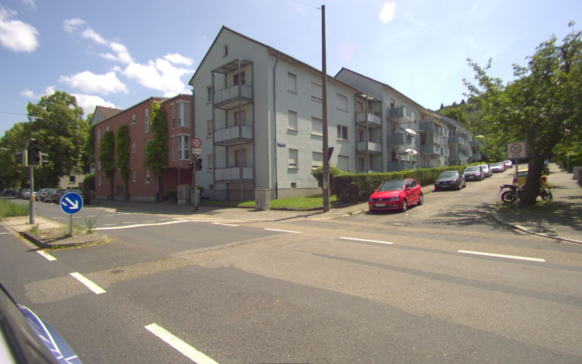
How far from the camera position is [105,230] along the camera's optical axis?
35.9 ft

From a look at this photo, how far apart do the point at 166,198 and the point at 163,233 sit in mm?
19108

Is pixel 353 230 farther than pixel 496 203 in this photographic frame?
No

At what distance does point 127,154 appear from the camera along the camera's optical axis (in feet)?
101

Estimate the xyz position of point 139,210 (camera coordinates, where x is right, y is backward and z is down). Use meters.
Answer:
(-11.23, -23.10, 2.15)

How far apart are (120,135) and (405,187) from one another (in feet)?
91.5

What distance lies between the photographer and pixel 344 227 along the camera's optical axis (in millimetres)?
11260

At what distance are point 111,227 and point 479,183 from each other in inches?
1156

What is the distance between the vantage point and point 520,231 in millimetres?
9181

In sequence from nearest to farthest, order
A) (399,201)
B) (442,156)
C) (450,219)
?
(450,219) → (399,201) → (442,156)

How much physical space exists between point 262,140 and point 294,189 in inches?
174

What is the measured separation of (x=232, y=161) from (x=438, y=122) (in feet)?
125

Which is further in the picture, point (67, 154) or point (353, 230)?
point (67, 154)

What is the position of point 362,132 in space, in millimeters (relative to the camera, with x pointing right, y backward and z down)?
(7837, -30990, -4872)

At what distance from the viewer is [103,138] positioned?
111 feet

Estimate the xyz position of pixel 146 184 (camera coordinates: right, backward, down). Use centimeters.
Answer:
(-1318, -2841, 32)

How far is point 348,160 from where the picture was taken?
2867 centimetres

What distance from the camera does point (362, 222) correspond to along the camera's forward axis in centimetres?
1207

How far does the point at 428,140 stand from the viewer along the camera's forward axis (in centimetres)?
4255

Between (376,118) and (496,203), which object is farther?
(376,118)

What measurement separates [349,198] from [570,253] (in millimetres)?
10319

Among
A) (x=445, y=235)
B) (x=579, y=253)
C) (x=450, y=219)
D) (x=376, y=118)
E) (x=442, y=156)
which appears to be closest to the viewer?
(x=579, y=253)

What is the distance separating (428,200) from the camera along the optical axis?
1846cm
